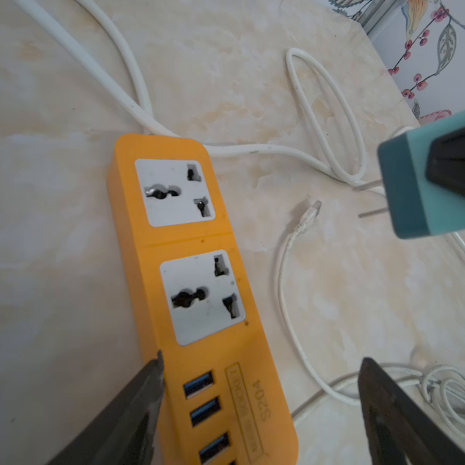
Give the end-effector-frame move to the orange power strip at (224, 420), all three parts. left 15 mm, down 18 mm, back 5 mm
